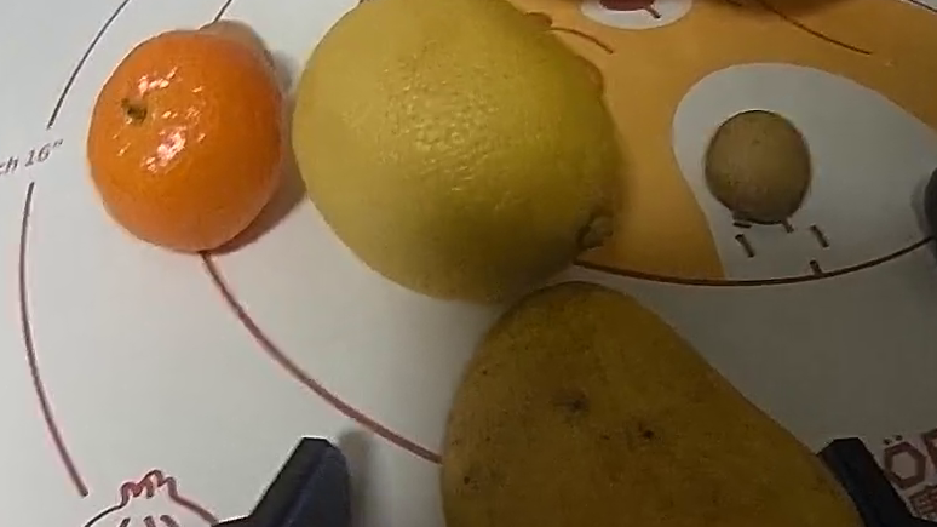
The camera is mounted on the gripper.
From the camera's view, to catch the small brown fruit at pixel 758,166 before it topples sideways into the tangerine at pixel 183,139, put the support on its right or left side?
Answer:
left
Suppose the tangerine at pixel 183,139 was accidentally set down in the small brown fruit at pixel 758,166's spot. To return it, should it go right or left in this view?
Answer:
left
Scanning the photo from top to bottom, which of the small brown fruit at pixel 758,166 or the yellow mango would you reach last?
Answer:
the yellow mango
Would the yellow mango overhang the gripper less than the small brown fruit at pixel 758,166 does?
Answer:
no
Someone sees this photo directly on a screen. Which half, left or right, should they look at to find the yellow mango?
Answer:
right
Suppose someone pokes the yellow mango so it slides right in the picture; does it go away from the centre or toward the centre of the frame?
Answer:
away from the centre
